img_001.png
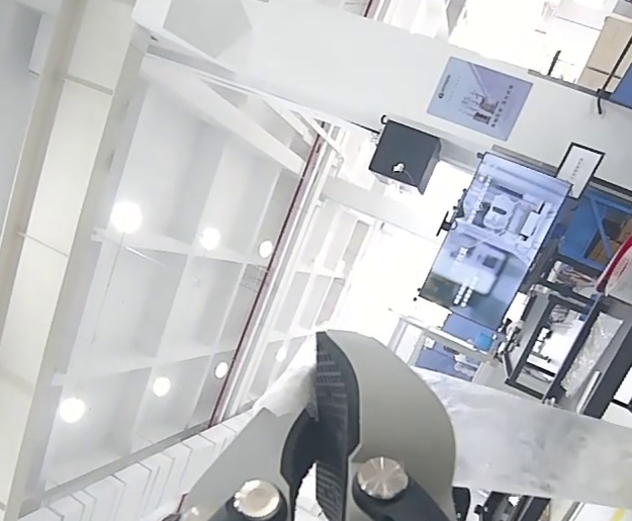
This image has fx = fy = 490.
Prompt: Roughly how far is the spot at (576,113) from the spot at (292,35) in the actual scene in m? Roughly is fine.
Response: 2.1 meters

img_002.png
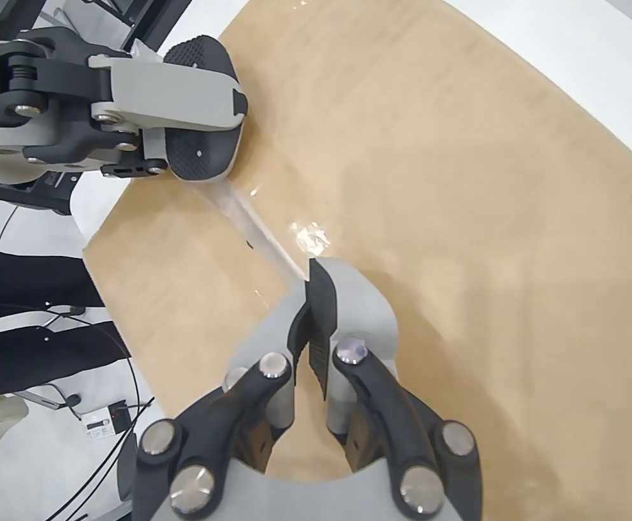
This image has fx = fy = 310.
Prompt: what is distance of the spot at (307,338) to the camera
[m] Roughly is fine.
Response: 0.1 meters

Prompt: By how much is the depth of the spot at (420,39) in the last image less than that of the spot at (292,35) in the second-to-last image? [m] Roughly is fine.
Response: 3.5 meters

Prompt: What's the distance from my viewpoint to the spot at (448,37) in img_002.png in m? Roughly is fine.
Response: 0.1 meters

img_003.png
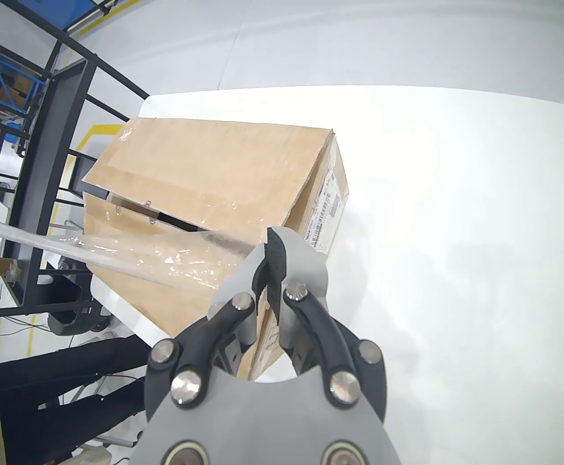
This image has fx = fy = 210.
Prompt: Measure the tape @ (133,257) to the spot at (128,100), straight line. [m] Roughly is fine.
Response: 2.1 meters

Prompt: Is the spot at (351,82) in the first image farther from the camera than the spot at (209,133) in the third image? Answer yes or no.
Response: yes

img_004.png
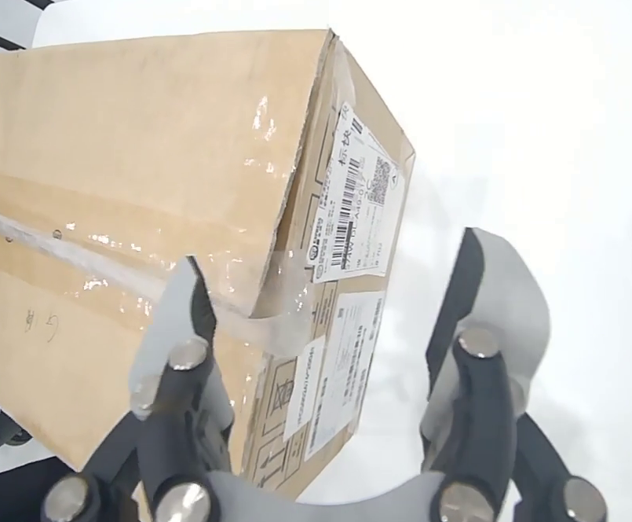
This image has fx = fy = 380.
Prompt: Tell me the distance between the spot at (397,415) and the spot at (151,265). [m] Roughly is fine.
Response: 0.2 meters

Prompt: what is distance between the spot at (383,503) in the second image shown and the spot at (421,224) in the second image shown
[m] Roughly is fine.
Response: 0.1 meters

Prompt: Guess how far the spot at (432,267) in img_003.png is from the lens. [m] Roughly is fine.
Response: 0.3 meters

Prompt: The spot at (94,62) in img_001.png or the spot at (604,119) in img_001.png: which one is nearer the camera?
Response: the spot at (94,62) in img_001.png

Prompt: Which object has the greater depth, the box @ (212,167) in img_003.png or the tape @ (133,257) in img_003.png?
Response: the box

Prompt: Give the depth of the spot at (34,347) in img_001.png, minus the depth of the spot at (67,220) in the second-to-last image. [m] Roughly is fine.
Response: 0.9 meters

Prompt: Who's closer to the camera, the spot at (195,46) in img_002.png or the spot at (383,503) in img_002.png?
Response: the spot at (383,503) in img_002.png

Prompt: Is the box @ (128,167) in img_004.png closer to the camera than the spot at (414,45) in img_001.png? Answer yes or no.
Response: yes

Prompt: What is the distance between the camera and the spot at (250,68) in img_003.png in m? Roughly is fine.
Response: 1.2 meters

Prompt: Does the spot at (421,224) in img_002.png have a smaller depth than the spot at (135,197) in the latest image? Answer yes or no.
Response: yes

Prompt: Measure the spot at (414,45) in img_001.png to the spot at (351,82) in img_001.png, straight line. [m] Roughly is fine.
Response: 0.5 meters

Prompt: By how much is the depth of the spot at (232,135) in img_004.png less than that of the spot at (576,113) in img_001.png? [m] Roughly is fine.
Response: 3.5 meters

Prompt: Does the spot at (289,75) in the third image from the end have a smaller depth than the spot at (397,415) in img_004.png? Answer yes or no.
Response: yes

